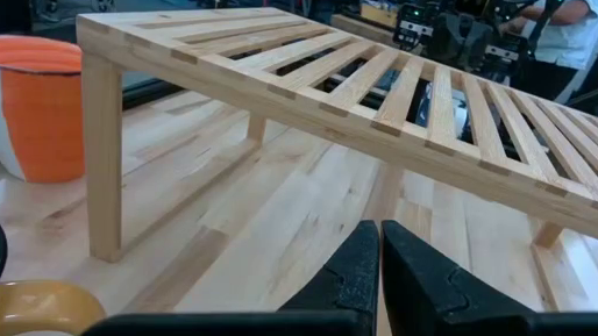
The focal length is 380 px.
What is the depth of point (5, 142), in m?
0.303
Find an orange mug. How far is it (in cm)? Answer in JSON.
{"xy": [38, 105], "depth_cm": 28.8}
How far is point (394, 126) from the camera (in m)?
0.182
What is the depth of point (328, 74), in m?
0.225
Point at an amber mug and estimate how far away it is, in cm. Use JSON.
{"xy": [15, 320], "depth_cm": 16.9}
